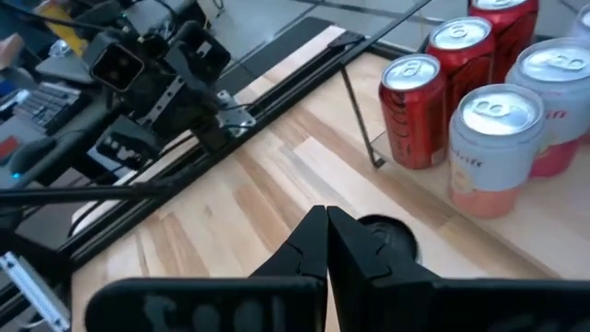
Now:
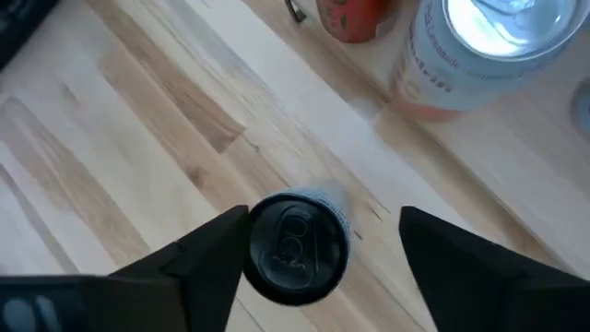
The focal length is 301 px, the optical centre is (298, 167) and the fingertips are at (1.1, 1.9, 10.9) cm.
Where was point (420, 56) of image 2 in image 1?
[456, 147]
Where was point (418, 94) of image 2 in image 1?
[462, 180]
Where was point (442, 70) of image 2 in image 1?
[470, 150]
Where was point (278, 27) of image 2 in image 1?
[364, 172]
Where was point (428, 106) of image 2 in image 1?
[473, 192]
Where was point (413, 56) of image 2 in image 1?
[452, 151]
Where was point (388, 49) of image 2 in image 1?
[442, 171]
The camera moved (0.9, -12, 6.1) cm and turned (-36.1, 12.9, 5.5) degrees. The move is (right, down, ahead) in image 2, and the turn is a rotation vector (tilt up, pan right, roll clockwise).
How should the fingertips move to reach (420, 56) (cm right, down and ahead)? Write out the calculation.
In image 1: (456, 147)
Lens distortion: small
Corrected for the turn = (456, 147) rotated by (36.1, -12.9, -5.5) degrees = (395, -87)
Shift in y = -87 - 56 = -143 px
Pixels from centre = -87 - 167 = -254 px
Depth = (focal length * move down - pixels from centre * move ahead) / shift = (301 * (-12) - (-254) * 6.1) / (-143) = (-3612 - (-1549.4)) / (-143) = -2062.6 / (-143) = 14.4 cm
Right of the camera = (x - centre x) * depth / focal length = (420 - 298) * 14.4 / 301 = 5.8 cm
Down from the camera = (y - centre y) * depth / focal length = (56 - 167) * 14.4 / 301 = -5.3 cm
Offset = (right, down, depth) - fingertips = (5.8, -5.3, 14.4) - (1.1, 1.9, 10.9) = (4.7, -7.2, 3.5) cm
Between the fingers? no
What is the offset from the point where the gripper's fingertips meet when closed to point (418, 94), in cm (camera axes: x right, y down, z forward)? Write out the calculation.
In image 1: (462, 180)
Lens distortion: small
Corrected for the turn = (462, 180) rotated by (36.1, -12.9, -5.5) degrees = (395, -40)
Shift in y = -40 - 94 = -134 px
Pixels from centre = -40 - 167 = -207 px
Depth = (focal length * move down - pixels from centre * move ahead) / shift = (301 * (-12) - (-207) * 6.1) / (-134) = (-3612 - (-1262.7)) / (-134) = -2349.3 / (-134) = 17.5 cm
Right of the camera = (x - centre x) * depth / focal length = (418 - 298) * 17.5 / 301 = 7.0 cm
Down from the camera = (y - centre y) * depth / focal length = (94 - 167) * 17.5 / 301 = -4.2 cm
Offset = (right, down, depth) - fingertips = (7.0, -4.2, 17.5) - (1.1, 1.9, 10.9) = (5.9, -6.1, 6.6) cm
Between the fingers? no
